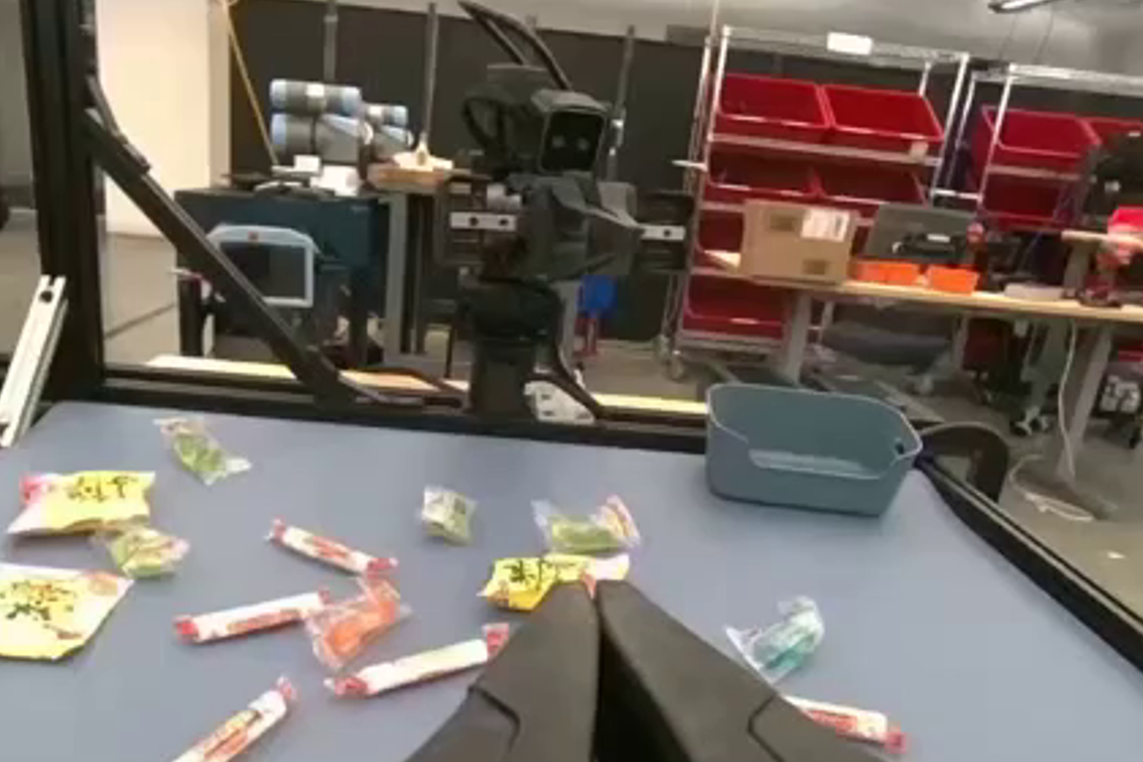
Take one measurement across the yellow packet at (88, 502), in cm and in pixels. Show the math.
Physical span ≈ 6.7 cm
Opposite edges: (25, 502), (145, 502)
Span in the image = 145 − 25 = 120 px
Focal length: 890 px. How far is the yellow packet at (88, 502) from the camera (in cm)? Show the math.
Depth = focal length × physical span / span in the image = 890 × 6.7 / 120 = 49.7 cm
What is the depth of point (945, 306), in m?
2.963
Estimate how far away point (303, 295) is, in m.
2.635
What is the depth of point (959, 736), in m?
0.406
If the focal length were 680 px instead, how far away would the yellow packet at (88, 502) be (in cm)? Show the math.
Depth = focal length × physical span / span in the image = 680 × 6.7 / 120 = 38.0 cm
